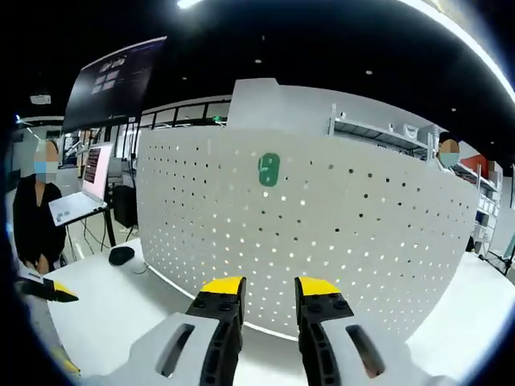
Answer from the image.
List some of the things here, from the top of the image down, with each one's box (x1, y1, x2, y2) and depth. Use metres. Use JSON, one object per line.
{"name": "metal shelf", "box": [334, 118, 428, 153], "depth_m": 1.960}
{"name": "white pegboard", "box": [137, 127, 476, 339], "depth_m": 0.178}

